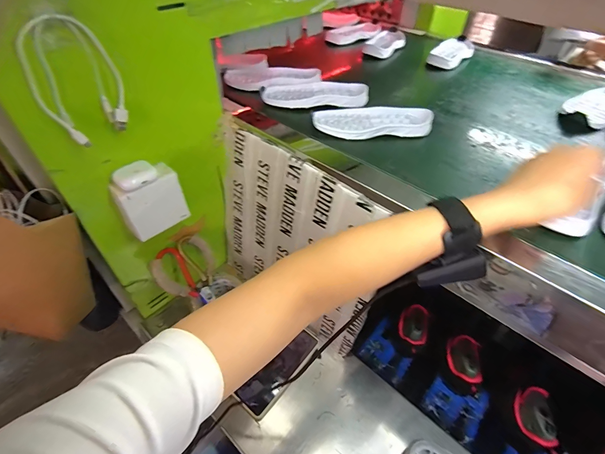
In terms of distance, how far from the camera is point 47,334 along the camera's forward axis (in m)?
0.514

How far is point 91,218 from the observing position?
0.489 metres

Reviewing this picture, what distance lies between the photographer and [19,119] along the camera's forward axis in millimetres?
379

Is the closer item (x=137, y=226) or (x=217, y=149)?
(x=137, y=226)

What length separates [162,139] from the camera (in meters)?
0.493

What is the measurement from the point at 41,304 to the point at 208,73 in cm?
42.6

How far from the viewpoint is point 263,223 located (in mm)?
591

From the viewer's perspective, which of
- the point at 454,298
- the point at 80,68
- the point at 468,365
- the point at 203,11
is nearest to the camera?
the point at 80,68

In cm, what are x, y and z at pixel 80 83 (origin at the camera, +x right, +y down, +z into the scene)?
(-25.2, -16.3, 36.5)

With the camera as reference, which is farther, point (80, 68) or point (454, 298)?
point (454, 298)

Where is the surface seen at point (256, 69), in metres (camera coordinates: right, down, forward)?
(-0.099, -0.339, 0.691)

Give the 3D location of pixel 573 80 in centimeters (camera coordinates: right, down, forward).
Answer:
(60.5, -32.6, 71.5)

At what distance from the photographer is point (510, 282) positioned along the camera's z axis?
2.277 feet

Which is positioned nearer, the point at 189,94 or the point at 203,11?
the point at 203,11

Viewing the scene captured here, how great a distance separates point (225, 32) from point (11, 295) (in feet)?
1.607

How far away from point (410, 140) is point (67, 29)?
0.459 metres

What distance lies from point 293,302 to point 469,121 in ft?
1.617

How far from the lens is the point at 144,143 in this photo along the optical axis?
1.554ft

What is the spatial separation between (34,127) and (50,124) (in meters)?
0.023

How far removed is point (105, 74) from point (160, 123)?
0.339ft

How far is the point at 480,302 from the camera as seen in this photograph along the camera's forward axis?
0.739 metres

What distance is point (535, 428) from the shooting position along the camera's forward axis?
0.508 m

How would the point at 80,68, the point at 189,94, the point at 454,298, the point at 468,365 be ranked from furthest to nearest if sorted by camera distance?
the point at 454,298
the point at 468,365
the point at 189,94
the point at 80,68
